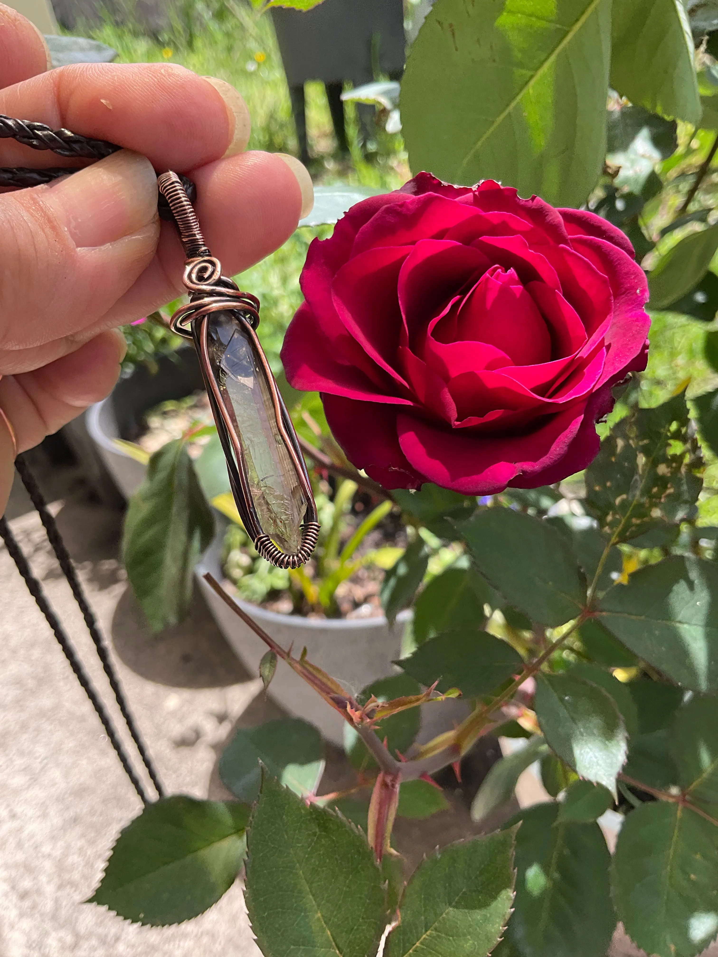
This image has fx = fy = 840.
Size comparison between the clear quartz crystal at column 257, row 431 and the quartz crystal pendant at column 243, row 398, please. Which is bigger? quartz crystal pendant
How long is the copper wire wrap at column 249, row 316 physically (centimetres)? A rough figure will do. 7
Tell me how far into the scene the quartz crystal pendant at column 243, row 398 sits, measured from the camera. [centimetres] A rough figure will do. 13
